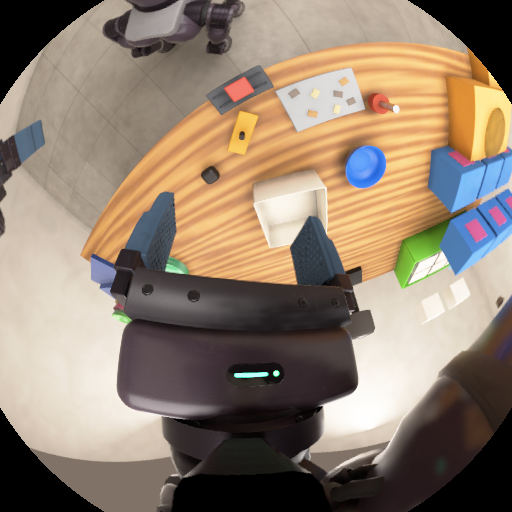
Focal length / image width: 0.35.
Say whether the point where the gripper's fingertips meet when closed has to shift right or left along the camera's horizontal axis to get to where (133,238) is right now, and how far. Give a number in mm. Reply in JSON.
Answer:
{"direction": "left", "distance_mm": 48}

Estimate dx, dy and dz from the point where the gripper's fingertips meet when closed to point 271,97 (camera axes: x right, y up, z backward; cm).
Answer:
(5.0, 36.1, -18.6)

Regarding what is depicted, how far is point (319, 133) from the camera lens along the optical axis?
0.391 m

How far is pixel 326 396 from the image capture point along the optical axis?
0.157ft

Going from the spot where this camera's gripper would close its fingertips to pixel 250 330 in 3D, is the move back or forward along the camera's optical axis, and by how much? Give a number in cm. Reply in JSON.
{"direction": "back", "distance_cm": 6.7}

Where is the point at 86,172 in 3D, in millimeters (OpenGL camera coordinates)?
(-1523, 750, -965)

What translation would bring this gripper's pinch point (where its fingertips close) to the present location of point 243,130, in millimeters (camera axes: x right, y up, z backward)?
(-20, 295, -250)

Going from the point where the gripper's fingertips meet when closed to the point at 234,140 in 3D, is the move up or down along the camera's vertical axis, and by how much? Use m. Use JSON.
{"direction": "up", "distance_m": 0.277}

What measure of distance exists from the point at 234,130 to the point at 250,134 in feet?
0.140

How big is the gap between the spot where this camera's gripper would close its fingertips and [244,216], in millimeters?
516

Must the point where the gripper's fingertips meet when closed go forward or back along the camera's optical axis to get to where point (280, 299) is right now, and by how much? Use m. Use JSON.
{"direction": "back", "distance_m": 0.059}

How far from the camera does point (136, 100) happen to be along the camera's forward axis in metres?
0.666

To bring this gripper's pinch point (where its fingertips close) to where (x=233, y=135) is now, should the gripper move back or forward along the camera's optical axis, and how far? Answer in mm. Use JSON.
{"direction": "forward", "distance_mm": 259}

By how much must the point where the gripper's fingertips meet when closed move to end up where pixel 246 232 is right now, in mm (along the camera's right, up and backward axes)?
(-25, 67, -567)

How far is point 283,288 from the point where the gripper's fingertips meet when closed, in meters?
0.071

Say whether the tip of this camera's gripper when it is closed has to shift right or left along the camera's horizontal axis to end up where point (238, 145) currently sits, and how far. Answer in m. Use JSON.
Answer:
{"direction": "left", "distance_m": 0.035}

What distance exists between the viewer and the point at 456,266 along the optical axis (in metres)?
0.413

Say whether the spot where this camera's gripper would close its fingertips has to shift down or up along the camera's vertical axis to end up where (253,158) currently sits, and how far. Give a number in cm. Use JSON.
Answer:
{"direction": "up", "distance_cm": 25.1}

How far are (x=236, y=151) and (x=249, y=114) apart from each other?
111 millimetres

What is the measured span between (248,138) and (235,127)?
46 millimetres
